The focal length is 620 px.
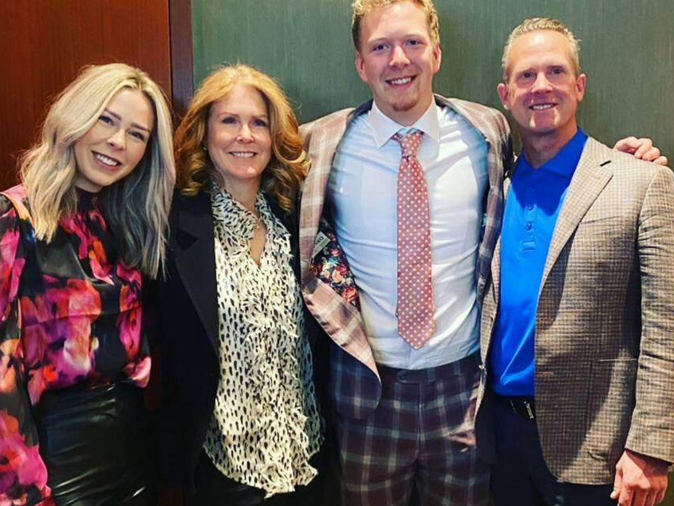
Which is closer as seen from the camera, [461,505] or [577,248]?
[577,248]

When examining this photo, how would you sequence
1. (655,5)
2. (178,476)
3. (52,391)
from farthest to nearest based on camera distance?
(655,5), (178,476), (52,391)

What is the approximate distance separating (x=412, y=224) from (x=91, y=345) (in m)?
0.92

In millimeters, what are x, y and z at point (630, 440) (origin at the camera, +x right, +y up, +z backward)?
(686, -439, -1442)

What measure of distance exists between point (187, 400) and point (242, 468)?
0.79 ft

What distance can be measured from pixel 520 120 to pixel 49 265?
1.27m

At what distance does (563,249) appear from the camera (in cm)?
153

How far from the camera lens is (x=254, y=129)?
1843 mm

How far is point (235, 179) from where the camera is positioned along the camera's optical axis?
6.13ft

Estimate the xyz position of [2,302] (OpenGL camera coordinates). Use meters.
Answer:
(-0.74, -0.11, -1.39)

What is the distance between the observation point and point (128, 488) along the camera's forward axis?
5.36 ft

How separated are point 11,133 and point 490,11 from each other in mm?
1667

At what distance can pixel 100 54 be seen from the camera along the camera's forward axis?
2.16 m

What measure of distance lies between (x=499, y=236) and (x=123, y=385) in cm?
110

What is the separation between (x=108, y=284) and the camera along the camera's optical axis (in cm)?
158

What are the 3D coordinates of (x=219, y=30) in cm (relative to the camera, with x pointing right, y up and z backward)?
(-42, 80, -227)

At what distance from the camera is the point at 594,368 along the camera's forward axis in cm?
153

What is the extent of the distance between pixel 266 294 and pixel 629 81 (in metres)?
1.46

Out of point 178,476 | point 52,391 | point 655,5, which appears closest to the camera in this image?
point 52,391

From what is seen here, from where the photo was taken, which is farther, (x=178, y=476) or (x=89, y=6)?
(x=89, y=6)

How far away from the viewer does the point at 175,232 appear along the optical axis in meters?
1.77

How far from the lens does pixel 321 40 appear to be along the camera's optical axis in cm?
226

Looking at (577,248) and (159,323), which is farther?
(159,323)
